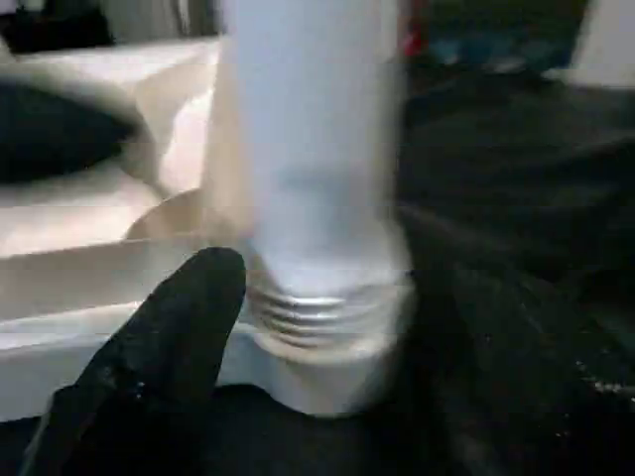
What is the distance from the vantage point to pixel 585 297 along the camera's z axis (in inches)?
8.09

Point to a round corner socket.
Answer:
[327, 372]

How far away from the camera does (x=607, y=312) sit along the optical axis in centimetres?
19.6
